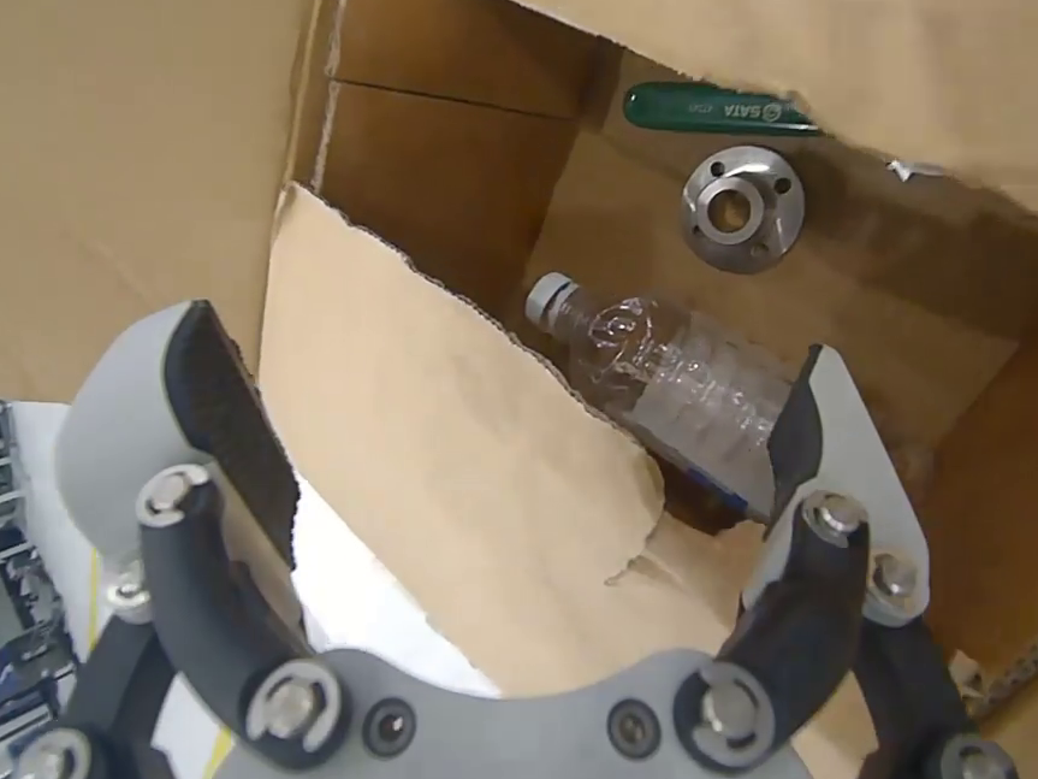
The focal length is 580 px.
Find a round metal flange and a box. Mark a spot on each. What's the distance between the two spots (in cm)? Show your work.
Round metal flange: at (743, 207), depth ≈ 27.0 cm
Box: at (67, 45), depth ≈ 16.7 cm
Offset in the image plane ≈ 24.5 cm
Depth offset = 27.0 - 16.7 = 10.3 cm
Total distance = sqrt(offset in the image plane^2 + depth offset^2) = sqrt(24.5^2 + 10.3^2) = 26.6 cm
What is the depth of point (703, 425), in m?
0.251
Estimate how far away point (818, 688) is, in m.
0.066
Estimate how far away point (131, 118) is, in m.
0.184
